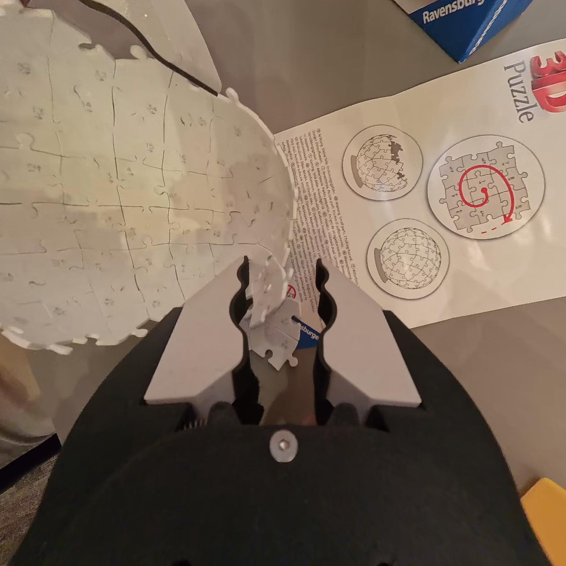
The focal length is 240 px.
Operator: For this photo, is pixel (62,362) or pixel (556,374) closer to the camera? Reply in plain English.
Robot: It's pixel (556,374).
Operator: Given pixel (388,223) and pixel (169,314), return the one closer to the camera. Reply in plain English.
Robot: I'd say pixel (169,314).
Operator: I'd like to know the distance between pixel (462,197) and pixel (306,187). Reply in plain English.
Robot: My estimate is 97 millimetres.
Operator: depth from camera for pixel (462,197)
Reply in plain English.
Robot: Estimated at 147 millimetres.
